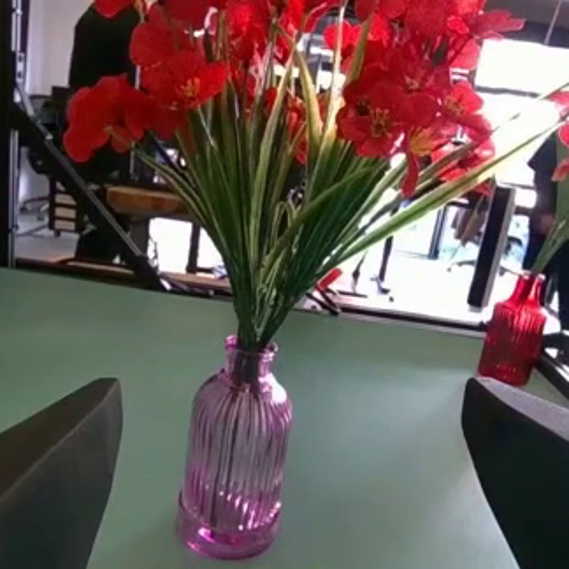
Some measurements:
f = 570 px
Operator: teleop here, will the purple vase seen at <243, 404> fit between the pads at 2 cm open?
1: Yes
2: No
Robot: 2
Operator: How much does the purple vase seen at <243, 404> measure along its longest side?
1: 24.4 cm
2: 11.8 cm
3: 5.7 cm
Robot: 2
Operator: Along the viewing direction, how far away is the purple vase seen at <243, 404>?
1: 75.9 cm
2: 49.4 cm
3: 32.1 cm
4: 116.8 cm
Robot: 3
